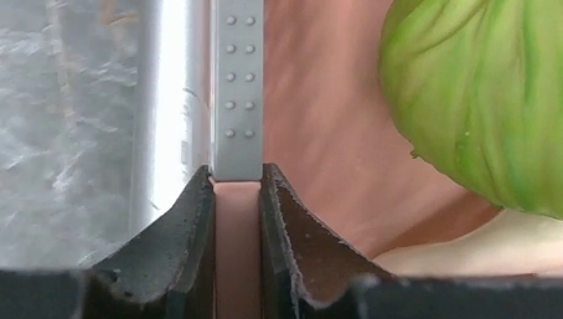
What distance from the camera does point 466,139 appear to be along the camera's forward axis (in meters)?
0.147

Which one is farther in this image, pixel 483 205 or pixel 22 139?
pixel 483 205

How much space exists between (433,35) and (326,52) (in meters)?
0.062

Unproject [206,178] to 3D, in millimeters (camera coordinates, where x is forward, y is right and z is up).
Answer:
(128, -18, -4)

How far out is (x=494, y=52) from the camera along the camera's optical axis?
0.137 meters

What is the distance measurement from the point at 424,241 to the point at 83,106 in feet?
0.461

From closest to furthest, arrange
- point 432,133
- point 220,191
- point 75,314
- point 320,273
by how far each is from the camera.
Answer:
1. point 75,314
2. point 320,273
3. point 220,191
4. point 432,133

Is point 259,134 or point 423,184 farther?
point 423,184

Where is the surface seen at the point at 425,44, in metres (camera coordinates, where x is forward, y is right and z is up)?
(0.149, 0.040, 0.032)

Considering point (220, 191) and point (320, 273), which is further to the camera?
point (220, 191)

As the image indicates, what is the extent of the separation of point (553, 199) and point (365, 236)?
0.081 metres

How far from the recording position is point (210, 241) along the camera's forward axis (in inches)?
4.02

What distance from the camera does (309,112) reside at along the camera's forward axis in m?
0.204

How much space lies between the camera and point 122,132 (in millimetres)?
194

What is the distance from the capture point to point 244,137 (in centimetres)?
12.0

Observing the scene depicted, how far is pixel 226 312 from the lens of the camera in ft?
0.387

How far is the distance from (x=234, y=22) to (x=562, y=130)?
84 mm

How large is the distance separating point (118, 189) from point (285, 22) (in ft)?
0.289

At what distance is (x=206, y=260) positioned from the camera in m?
0.094

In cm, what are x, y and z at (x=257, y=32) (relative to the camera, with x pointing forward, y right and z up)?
(11.7, -0.6, 2.8)

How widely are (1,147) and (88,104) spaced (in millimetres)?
34

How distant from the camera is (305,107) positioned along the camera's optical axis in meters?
0.203

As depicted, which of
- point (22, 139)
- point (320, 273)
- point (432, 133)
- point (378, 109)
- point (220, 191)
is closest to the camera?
point (320, 273)
